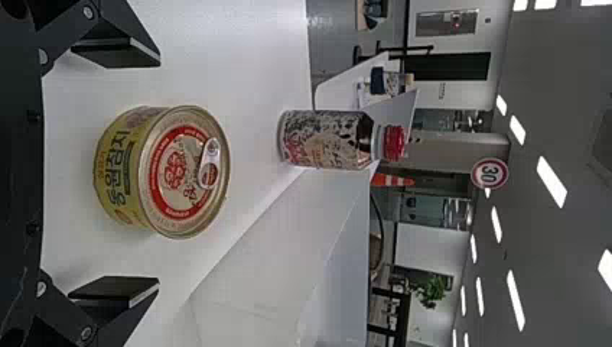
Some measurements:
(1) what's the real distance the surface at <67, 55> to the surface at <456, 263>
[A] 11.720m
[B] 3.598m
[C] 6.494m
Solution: [A]
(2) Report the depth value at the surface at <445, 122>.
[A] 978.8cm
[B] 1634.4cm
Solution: [A]
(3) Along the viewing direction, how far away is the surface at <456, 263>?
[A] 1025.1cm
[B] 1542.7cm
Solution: [A]
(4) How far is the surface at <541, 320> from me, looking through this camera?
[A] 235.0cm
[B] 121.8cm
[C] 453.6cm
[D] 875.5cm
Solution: [C]
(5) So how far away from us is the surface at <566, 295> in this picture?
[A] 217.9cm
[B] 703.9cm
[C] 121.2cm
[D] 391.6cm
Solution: [D]
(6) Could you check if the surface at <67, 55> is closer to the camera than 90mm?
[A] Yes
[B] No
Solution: [B]
